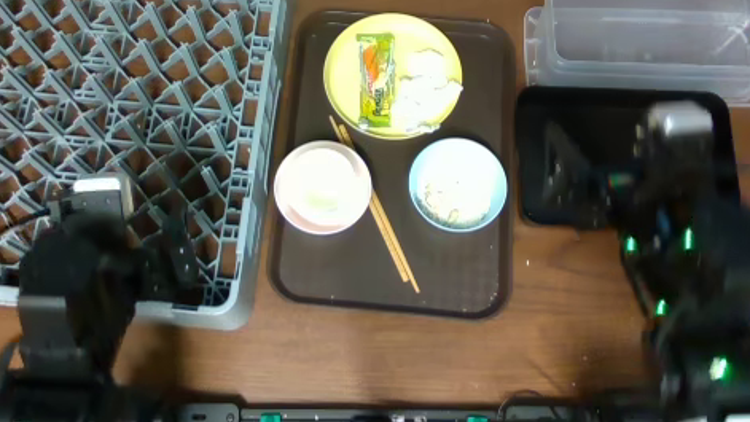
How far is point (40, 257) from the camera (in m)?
0.54
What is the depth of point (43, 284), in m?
0.52
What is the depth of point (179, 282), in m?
0.69
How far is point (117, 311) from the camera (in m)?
0.60
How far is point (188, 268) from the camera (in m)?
0.67
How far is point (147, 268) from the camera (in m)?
0.65
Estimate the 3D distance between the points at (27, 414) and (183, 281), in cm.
19.8
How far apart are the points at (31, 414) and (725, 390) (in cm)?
49.3
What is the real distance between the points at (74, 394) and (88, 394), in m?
0.01
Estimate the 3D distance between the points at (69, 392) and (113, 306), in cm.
8.7
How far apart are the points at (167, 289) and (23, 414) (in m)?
0.18
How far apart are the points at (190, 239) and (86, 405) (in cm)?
18.0
